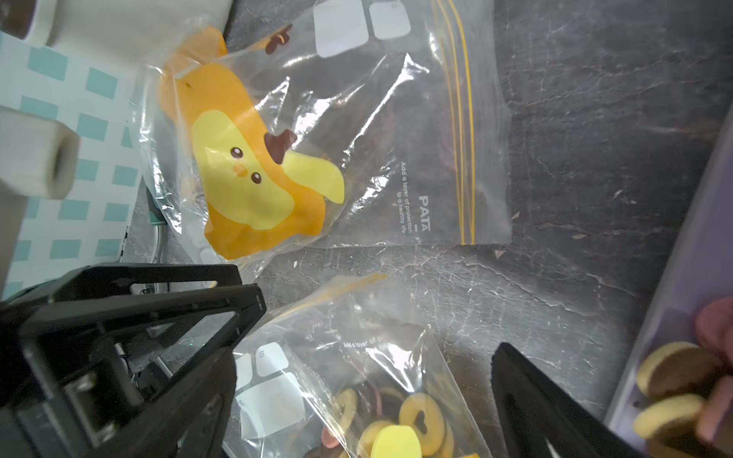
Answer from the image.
**Could you work out the distance between the surface at [146, 316] and the surface at [639, 294]?**
24.1cm

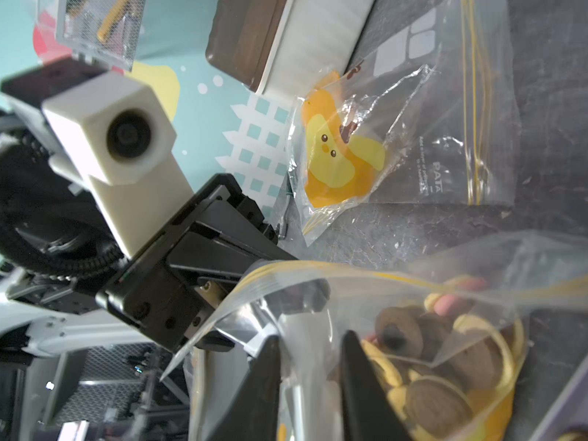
**Could you work out the distance between the surface at [147, 248] and the surface at [322, 404]?**
11.5cm

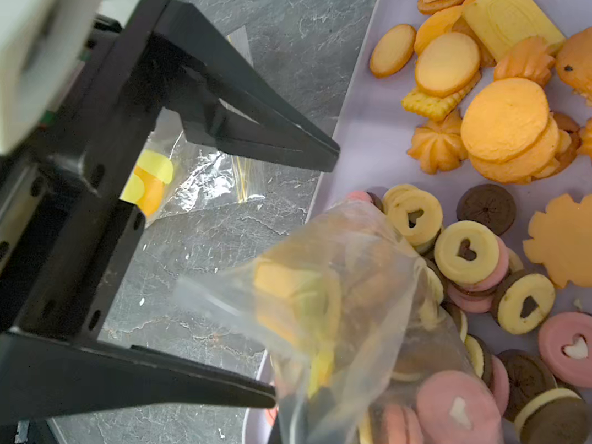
**Could you work out the distance between the surface at [113, 44] and the surface at [314, 57]?**
26.4cm

